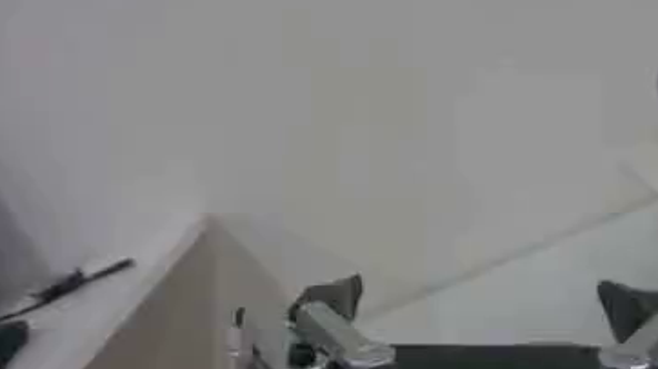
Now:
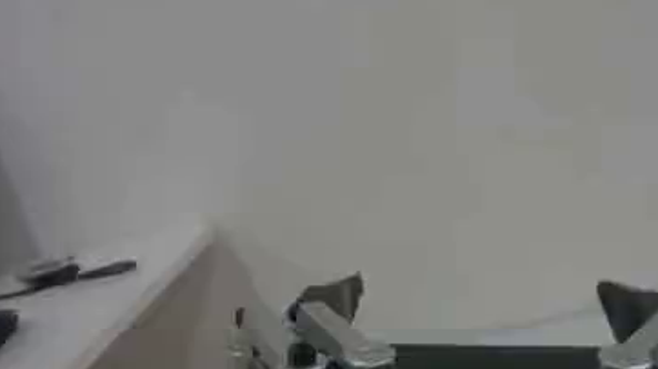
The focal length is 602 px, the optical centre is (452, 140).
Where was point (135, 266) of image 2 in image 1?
[132, 262]
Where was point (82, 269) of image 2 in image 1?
[85, 274]
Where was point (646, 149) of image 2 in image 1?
[610, 57]
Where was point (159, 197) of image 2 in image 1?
[148, 196]
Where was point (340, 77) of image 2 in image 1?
[296, 44]
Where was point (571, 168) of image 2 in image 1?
[540, 89]
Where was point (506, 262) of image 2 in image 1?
[496, 195]
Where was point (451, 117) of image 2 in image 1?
[412, 62]
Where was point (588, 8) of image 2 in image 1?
out of view
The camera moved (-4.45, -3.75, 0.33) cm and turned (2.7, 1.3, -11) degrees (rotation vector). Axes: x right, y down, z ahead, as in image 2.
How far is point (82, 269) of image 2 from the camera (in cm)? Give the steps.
In image 1: (85, 274)
Lens distortion: small
Corrected for the turn = (85, 274) rotated by (-2.7, -1.3, 11) degrees = (40, 230)
Shift in x = 40 - 82 = -42 px
Pixels from centre = 40 - 452 = -412 px
Depth = (focal length × move right - pixels from centre × move ahead) / shift = (602 × (-4.45) - (-412) × 0.33) / (-42) = (-2678.9 - (-135.96)) / (-42) = -2542.94 / (-42) = 60.5 cm
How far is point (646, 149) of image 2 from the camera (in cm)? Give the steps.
In image 1: (610, 57)
Lens distortion: small
Corrected for the turn = (610, 57) rotated by (-2.7, -1.3, 11) degrees = (605, 116)
Shift in x = 605 - 646 = -41 px
Pixels from centre = 605 - 452 = 153 px
Depth = (focal length × move right - pixels from centre × move ahead) / shift = (602 × (-4.45) - 153 × 0.33) / (-41) = (-2678.9 - 50.49) / (-41) = -2729.39 / (-41) = 66.6 cm
